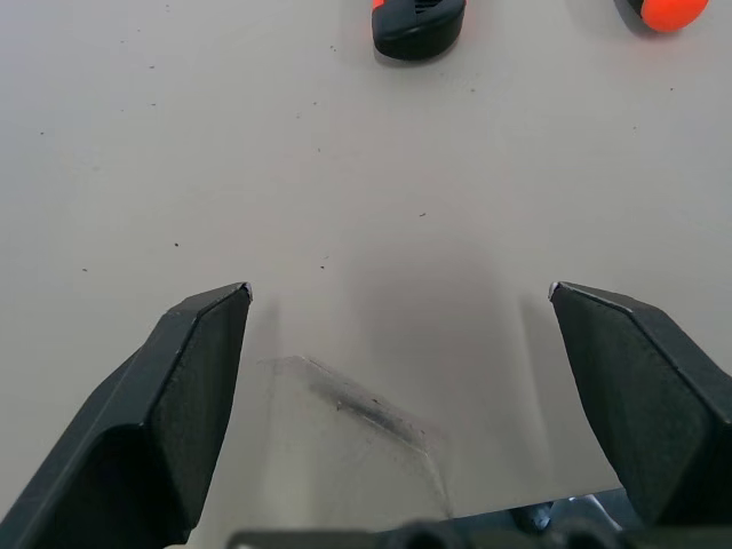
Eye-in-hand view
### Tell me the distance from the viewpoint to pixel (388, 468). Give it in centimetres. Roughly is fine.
12 centimetres

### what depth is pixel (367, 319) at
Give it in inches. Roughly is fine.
5 inches

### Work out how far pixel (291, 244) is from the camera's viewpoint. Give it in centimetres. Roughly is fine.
15 centimetres

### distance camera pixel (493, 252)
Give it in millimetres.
138 millimetres

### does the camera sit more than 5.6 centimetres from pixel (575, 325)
Yep

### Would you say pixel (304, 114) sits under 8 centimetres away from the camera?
Nope

